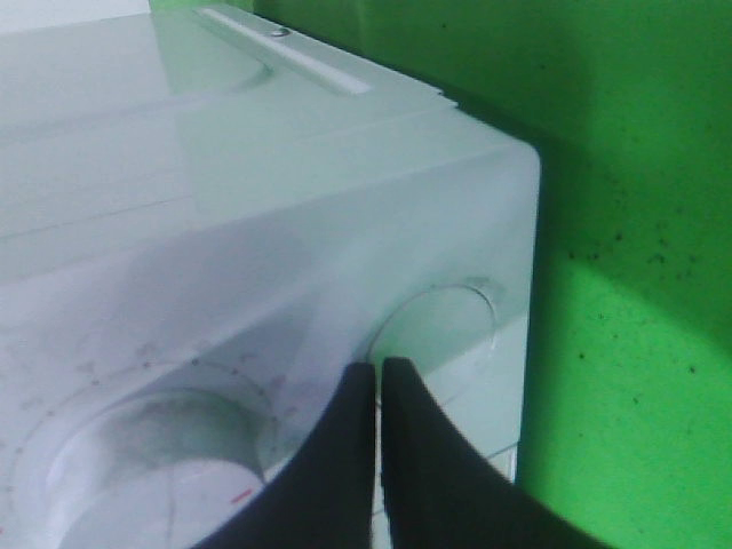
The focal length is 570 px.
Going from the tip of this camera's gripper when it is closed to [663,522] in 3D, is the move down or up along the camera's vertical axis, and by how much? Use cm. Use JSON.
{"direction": "down", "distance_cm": 3.4}

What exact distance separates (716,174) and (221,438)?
103 millimetres

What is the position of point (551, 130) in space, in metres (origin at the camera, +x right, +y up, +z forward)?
(0.046, 0.030, 0.143)

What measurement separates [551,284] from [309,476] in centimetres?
10.2

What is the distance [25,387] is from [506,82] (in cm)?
13.0

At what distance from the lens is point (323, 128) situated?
0.456 ft

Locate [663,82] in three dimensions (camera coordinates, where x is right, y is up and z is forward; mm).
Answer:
(58, 33, 113)

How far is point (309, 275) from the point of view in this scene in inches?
4.29

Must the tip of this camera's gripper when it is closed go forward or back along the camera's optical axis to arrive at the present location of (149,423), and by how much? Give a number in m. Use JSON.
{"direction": "back", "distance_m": 0.022}

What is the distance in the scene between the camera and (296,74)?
0.184 meters

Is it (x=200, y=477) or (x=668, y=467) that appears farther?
(x=668, y=467)

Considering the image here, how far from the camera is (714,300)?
114 millimetres

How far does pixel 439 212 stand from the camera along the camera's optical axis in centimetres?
11.7

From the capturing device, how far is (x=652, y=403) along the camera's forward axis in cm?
13.4

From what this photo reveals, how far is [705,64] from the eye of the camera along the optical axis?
105mm

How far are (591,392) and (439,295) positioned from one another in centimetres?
5.7

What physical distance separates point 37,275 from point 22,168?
0.042 m

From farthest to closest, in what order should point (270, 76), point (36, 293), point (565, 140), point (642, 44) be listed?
point (270, 76) → point (565, 140) → point (642, 44) → point (36, 293)

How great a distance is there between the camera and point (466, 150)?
124 millimetres

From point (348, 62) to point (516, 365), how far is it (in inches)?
4.50

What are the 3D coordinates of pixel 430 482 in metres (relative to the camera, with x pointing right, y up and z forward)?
(0.008, -0.030, 0.075)

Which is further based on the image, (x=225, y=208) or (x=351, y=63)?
(x=351, y=63)

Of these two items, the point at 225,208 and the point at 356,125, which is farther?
the point at 356,125

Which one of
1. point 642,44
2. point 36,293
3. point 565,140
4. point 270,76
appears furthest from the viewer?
point 270,76

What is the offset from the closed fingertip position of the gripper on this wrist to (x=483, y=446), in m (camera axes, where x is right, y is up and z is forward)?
(0.032, -0.022, 0.038)

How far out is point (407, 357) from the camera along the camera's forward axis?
129 millimetres

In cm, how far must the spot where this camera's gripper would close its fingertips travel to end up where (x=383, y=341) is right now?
1.3
